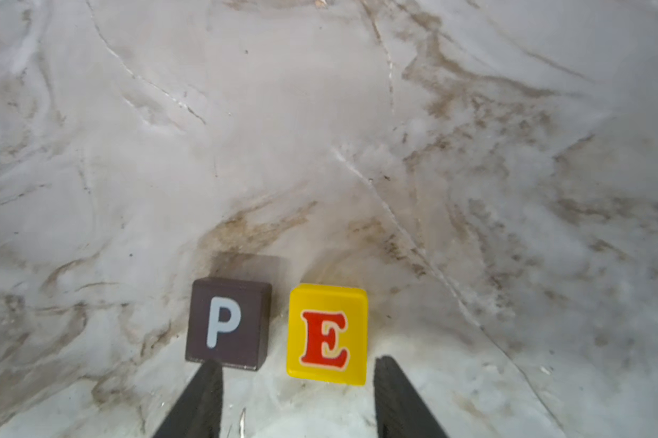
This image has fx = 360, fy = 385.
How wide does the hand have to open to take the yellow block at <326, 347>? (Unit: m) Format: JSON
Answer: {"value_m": 0.028}
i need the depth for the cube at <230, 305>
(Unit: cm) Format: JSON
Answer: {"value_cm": 14.0}
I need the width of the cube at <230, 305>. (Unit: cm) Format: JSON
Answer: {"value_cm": 3.2}
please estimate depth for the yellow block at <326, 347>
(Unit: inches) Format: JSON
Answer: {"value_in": 5.0}
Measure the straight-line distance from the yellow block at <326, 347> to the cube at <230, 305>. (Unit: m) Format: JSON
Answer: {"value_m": 0.040}
